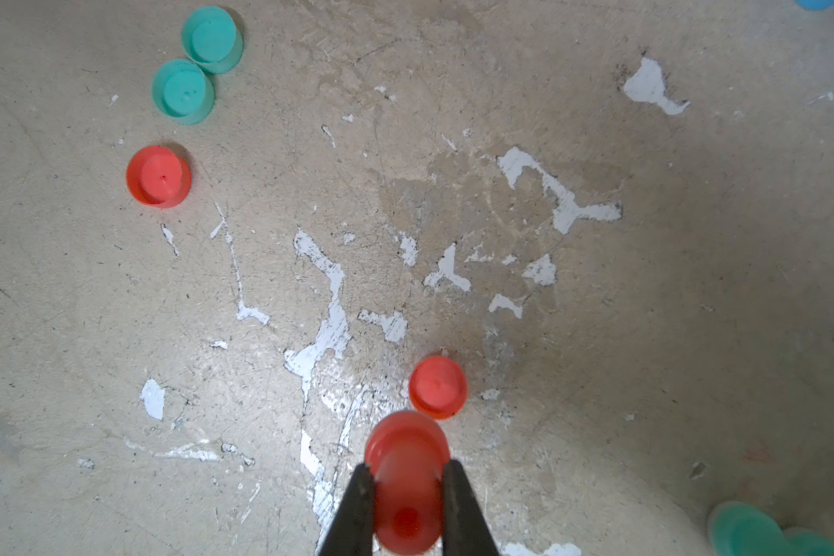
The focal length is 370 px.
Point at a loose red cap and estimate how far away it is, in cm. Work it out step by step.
Position in the image: (438, 385)
Edge pixels: (412, 372), (465, 402)
Span in the image = sqrt((465 - 412)^2 + (402 - 372)^2) = 61 px
Physical span: about 2.7 cm
Distance from the camera = focal length * physical span / span in the image = 370 * 2.7 / 61 = 16.4 cm
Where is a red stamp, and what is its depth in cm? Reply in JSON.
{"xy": [406, 442], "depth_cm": 10.1}
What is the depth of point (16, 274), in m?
0.175
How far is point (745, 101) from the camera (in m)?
0.174
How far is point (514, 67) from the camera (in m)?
0.175
